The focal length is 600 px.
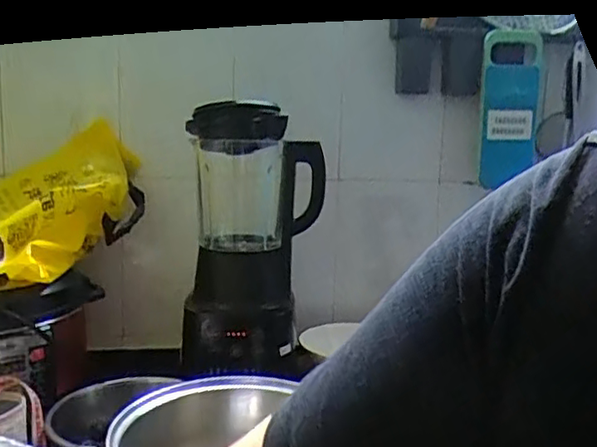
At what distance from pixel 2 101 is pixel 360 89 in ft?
2.062

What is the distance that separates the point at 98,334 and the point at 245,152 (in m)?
0.381

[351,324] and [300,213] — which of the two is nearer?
[300,213]

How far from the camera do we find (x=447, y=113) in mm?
1132

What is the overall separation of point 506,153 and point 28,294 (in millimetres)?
832

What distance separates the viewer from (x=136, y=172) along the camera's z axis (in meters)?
1.007

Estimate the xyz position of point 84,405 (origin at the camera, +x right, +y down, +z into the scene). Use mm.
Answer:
(-304, 258, 857)

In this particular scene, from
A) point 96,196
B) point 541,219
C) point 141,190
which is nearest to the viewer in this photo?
point 541,219

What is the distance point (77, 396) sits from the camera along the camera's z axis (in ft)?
2.762

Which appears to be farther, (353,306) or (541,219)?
(353,306)

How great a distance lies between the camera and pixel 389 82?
3.894 ft

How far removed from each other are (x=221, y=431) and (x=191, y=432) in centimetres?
3.8

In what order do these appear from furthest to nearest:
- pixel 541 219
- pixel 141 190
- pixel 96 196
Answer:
pixel 141 190
pixel 96 196
pixel 541 219

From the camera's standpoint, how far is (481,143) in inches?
43.83

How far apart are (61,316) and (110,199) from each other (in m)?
0.185

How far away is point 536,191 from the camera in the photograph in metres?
0.229

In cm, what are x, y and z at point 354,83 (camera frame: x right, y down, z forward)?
(9.9, -25.0, 107.8)

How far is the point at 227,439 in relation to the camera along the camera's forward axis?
75.6 centimetres

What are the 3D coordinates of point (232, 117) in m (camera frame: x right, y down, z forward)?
(-0.092, -0.150, 0.852)

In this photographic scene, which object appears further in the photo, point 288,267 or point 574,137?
point 574,137

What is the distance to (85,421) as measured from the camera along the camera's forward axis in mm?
870

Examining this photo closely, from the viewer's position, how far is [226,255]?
35.88 inches

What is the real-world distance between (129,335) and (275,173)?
40.9 centimetres
